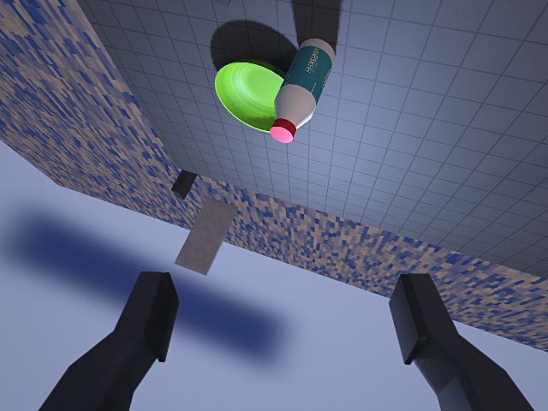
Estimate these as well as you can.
What is the distance between the camera and the bowl @ <250, 91>? Round it. Answer: 0.59 metres
What's the depth of the spot at pixel <455, 182> in this frame? Round it. Answer: 0.62 metres
Where along the depth axis is the spot at pixel <114, 14>, counting from the camera? Round it. Answer: 0.56 metres
